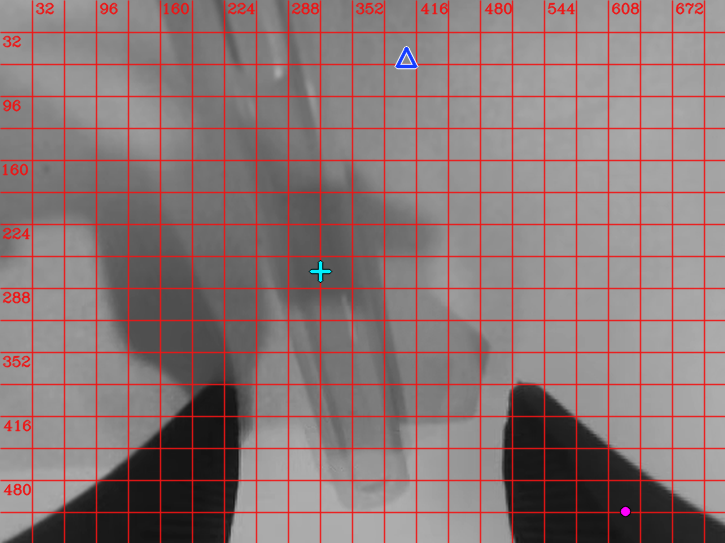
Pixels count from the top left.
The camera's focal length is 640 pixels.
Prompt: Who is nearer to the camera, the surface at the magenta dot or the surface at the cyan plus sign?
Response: the surface at the magenta dot

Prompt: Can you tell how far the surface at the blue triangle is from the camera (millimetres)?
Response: 95 mm

